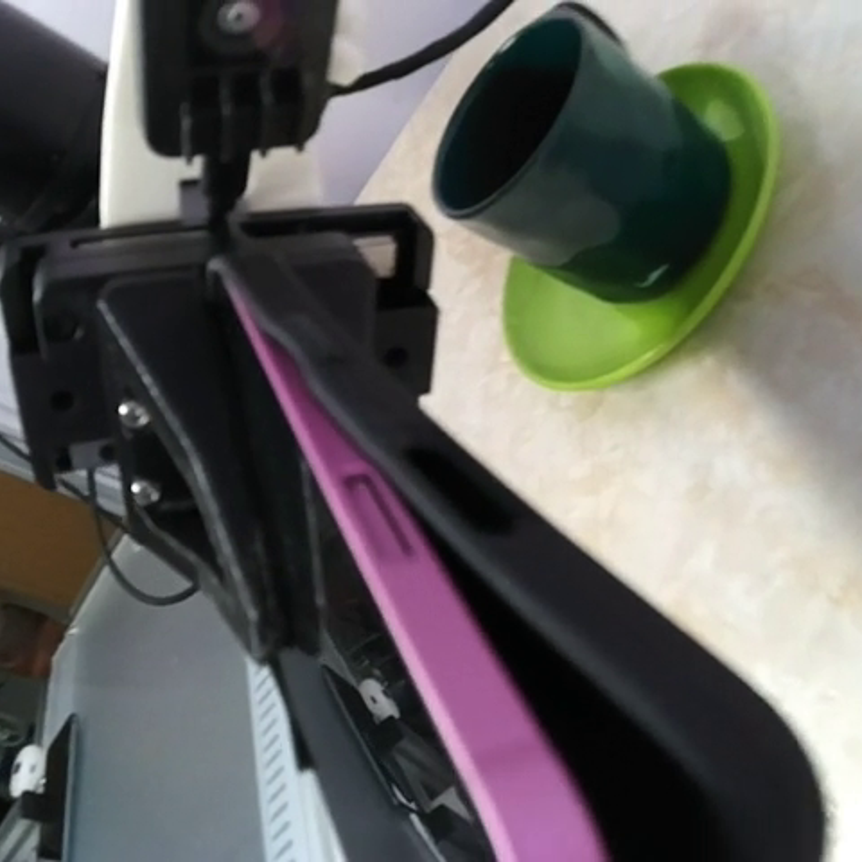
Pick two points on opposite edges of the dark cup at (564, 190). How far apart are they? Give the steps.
True span ≈ 8.2 cm
Edge pixels: (507, 247), (666, 89)
Span in pixels = √((666 − 507)² + (247 − 89)²) = 224 px
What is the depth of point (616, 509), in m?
0.329
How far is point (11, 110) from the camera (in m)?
0.225
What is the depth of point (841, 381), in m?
0.264
